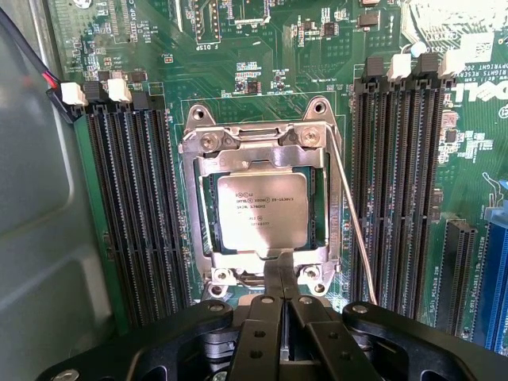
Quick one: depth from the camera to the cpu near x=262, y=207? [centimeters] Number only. 15.2
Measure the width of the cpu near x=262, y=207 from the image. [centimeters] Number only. 4.4
